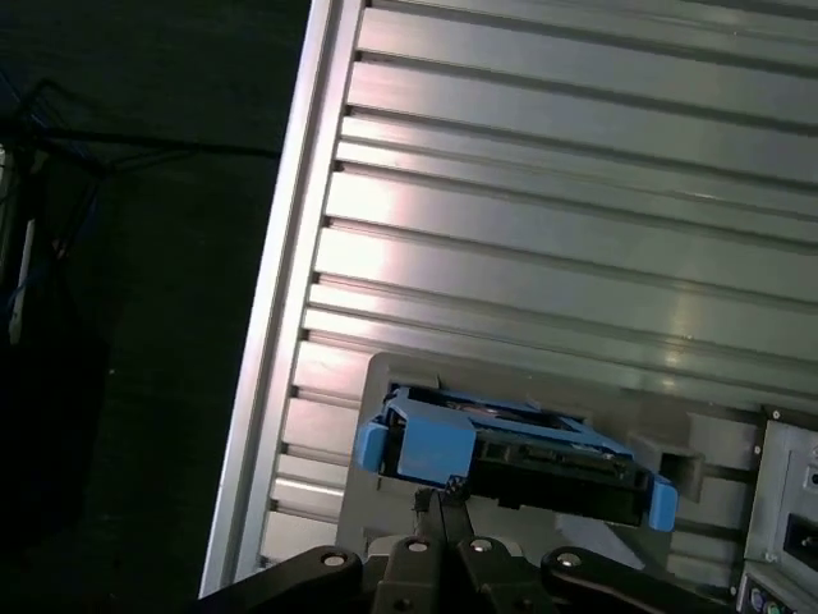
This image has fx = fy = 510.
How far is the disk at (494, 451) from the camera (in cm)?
18.3
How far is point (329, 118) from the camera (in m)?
0.35
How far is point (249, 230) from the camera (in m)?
1.18
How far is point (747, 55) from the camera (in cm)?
34.3
